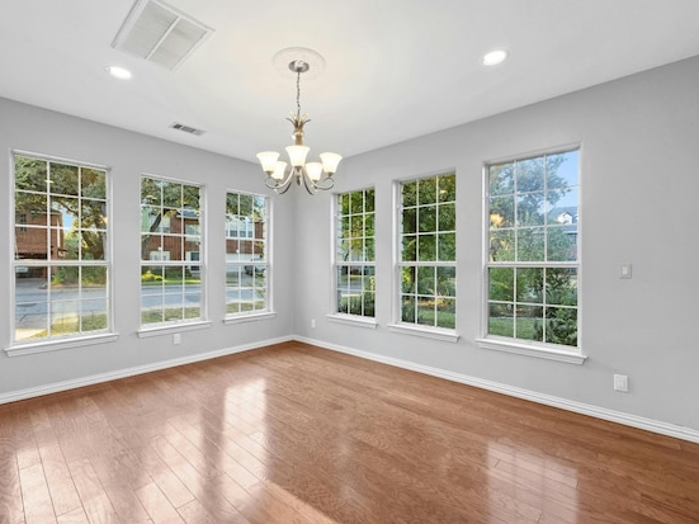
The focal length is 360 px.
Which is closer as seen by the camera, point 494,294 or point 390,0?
point 390,0

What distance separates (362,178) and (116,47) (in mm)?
3107

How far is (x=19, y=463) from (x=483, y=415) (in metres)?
3.39

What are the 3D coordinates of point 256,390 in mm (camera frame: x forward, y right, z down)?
(3612, -941, 1292)

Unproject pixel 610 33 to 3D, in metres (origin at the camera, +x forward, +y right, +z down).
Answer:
(2.50, 1.71, -1.50)

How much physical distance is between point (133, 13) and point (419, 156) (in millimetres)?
3104

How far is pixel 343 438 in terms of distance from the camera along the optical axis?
2.69 metres

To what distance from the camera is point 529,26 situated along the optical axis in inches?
94.0

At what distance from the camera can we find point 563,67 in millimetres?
2901

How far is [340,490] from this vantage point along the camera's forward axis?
2.08 m

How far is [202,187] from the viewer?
4723 millimetres

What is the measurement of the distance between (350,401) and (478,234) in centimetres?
215

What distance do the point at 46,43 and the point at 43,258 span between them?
2052 millimetres

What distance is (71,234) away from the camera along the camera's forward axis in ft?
12.0

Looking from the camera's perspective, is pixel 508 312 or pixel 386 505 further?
pixel 508 312

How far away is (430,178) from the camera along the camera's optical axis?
14.4 ft

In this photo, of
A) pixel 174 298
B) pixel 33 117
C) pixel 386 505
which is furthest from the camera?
pixel 174 298

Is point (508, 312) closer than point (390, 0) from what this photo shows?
No

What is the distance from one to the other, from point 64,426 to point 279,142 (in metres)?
3.52

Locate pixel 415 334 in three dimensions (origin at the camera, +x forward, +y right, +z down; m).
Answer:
(4.38, 0.77, 0.86)

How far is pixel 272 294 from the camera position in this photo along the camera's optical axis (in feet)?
18.2

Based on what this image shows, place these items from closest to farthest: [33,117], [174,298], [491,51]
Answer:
[491,51] < [33,117] < [174,298]

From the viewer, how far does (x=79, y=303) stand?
369cm
